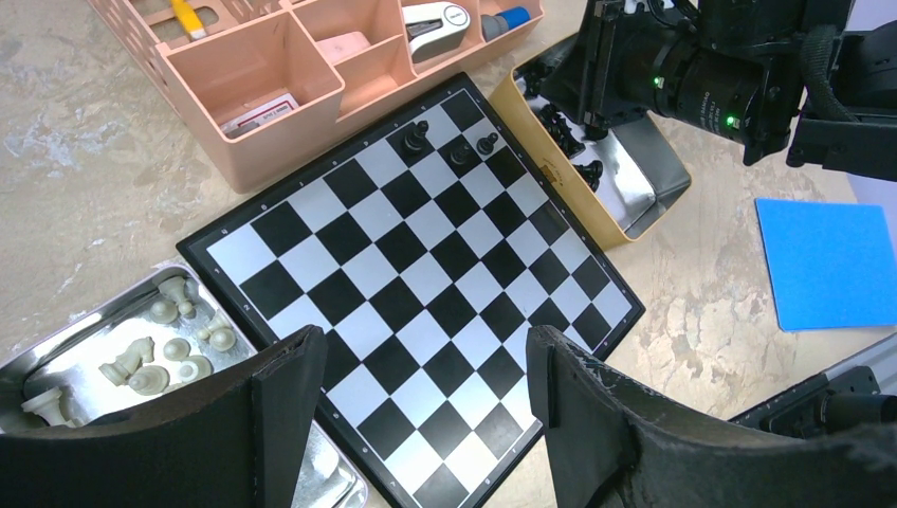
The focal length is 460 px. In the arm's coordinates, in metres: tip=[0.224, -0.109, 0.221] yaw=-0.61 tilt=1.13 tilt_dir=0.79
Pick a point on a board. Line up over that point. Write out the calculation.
Board: pixel (421, 253)
Spot straight below the gripper: (346, 361)
Gap right in the picture ≈ 0.052 m
Gap up in the picture ≈ 0.085 m
Picture right, in the arm's axes = (cos(yaw), sin(yaw)) = (cos(-0.61), sin(-0.61)) = (0.820, -0.573)
Picture up, in the arm's axes = (-sin(yaw), cos(yaw)) = (0.573, 0.820)
Move = gap right * picture right + gap up * picture up = 0.052 * (0.820, -0.573) + 0.085 * (0.573, 0.820) = (0.091, 0.040) m
New position = tip + move = (0.224, -0.109) + (0.091, 0.040) = (0.315, -0.069) m
Distance to move = sqrt(0.091^2 + 0.040^2) = 0.099 m
Already lined up (within 0.02 m)? 0.099 >= 0.02, so no
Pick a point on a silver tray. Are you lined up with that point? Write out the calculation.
Silver tray: pixel (60, 362)
Spot straight below the gripper: (346, 361)
Gap right in the picture ≈ -0.169 m
Gap up in the picture ≈ -0.004 m
Picture right, in the arm's axes = (cos(yaw), sin(yaw)) = (cos(-0.61), sin(-0.61)) = (0.820, -0.573)
Picture up, in the arm's axes = (-sin(yaw), cos(yaw)) = (0.573, 0.820)
Move = gap right * picture right + gap up * picture up = -0.169 * (0.820, -0.573) + (-0.004) * (0.573, 0.820) = (-0.141, 0.094) m
New position = tip + move = (0.224, -0.109) + (-0.141, 0.094) = (0.083, -0.015) m
Distance to move = sqrt((-0.141)^2 + 0.094^2) = 0.169 m
Lined up (within 0.02 m)? 0.169 >= 0.02, so no
